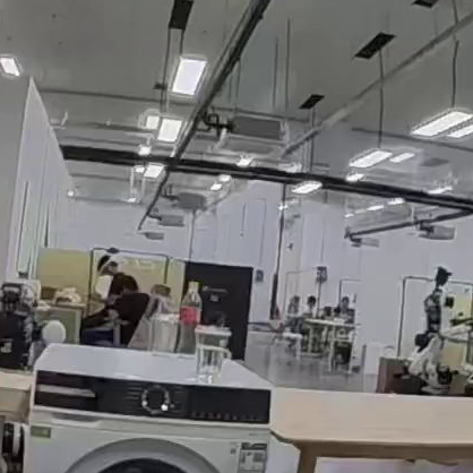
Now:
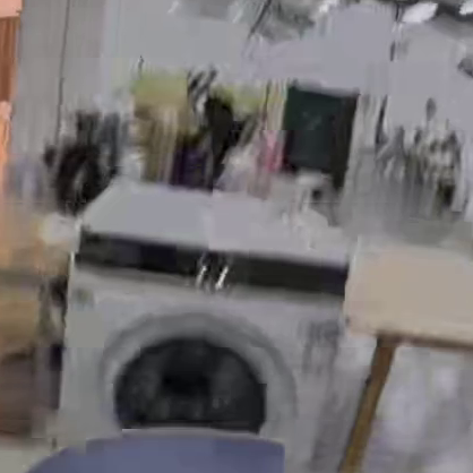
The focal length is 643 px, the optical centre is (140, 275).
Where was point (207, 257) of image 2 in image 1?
[152, 389]
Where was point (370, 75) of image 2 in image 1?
[263, 250]
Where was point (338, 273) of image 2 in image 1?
[264, 398]
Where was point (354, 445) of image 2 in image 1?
out of view
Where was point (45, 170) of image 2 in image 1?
out of view
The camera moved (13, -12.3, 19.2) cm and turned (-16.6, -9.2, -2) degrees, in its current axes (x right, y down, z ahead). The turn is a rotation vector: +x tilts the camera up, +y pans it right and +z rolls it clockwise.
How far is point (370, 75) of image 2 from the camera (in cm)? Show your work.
Same point in image 1: (263, 250)
Lens distortion: too large to triangulate
Estimated depth: about 761.7 cm
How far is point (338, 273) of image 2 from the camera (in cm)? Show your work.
Same point in image 1: (264, 398)
Lens distortion: too large to triangulate
Estimated depth: about 131.3 cm
